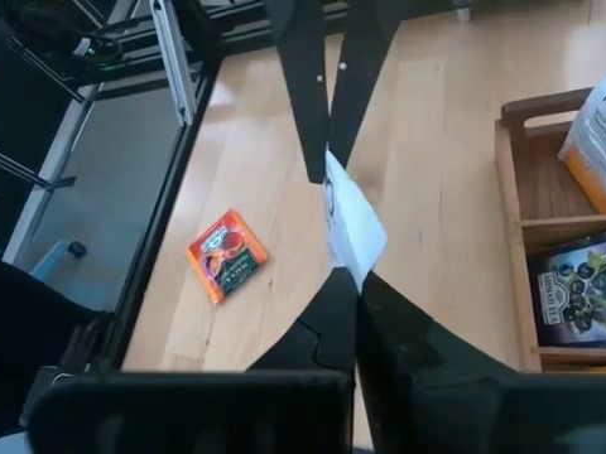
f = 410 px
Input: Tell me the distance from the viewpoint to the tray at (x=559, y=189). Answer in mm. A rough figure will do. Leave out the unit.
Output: 292
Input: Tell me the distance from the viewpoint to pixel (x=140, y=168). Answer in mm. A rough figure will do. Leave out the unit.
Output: 1846
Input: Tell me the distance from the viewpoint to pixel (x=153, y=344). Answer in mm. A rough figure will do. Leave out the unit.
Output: 386
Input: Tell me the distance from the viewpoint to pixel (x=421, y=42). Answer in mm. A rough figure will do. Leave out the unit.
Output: 414
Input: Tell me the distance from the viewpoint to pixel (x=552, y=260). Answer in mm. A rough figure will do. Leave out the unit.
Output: 258
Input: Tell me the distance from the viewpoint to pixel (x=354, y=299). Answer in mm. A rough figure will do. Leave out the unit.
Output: 87
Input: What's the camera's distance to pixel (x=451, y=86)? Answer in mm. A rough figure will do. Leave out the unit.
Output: 377
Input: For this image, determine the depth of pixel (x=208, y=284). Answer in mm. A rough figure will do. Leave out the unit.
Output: 384
